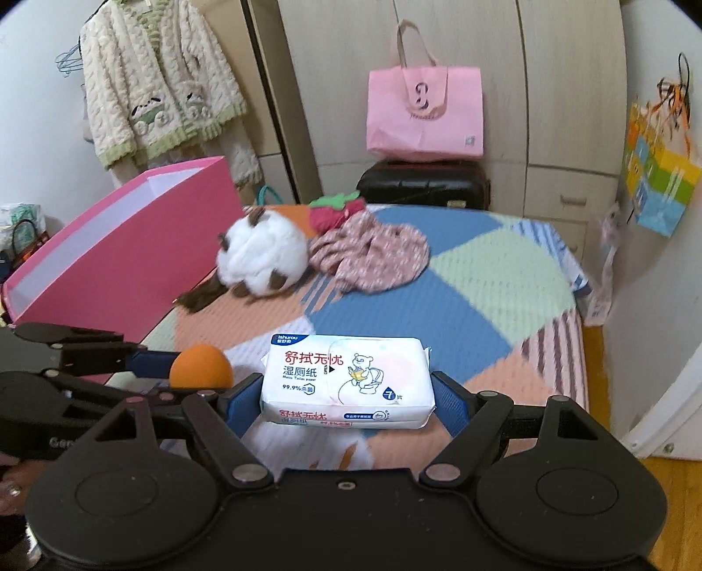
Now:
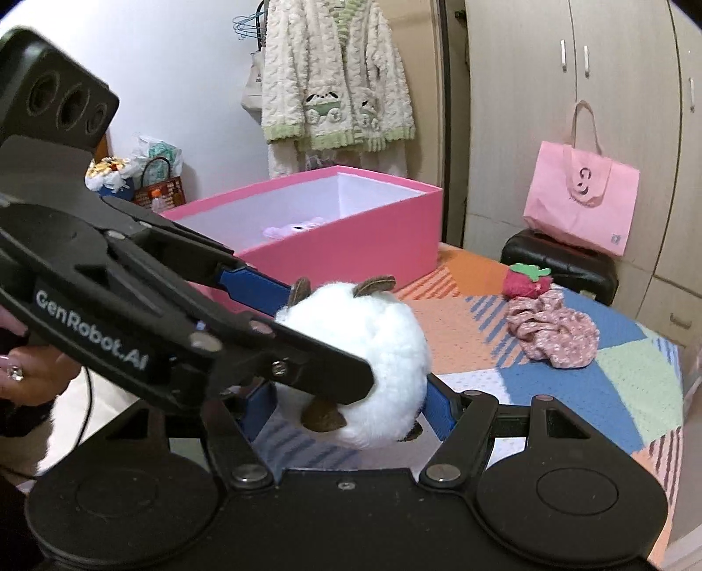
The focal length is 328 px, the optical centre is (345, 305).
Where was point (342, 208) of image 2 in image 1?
hidden
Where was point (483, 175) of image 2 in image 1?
[321, 124]
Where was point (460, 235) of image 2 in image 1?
[318, 190]
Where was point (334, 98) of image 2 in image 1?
[157, 102]
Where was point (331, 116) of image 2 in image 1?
[159, 121]
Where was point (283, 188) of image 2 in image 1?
[102, 212]
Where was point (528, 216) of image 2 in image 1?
[372, 148]
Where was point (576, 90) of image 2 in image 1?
[396, 12]
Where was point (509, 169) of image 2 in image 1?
[345, 110]
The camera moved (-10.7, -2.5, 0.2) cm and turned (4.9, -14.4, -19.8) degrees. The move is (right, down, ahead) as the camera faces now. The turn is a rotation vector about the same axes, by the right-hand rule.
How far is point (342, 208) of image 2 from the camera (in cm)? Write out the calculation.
In image 1: hidden, so can't triangulate
Depth ≈ 51.9 cm
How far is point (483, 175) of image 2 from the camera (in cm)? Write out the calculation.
In image 1: (321, 124)
Lens distortion: too large to triangulate
Depth ≈ 94.1 cm
